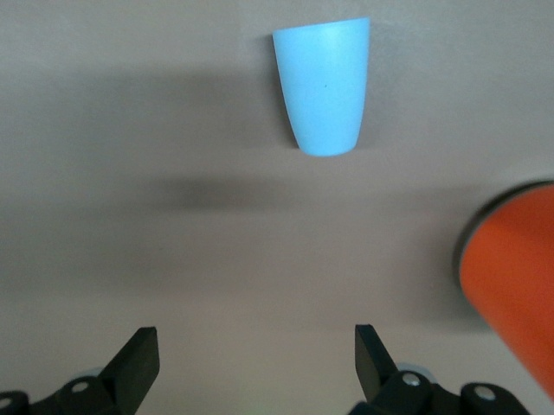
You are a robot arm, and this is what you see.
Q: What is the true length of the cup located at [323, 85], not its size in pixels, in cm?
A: About 10.2 cm.
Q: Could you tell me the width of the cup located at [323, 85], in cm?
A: About 6.6 cm.
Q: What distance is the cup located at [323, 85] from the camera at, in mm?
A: About 247 mm.
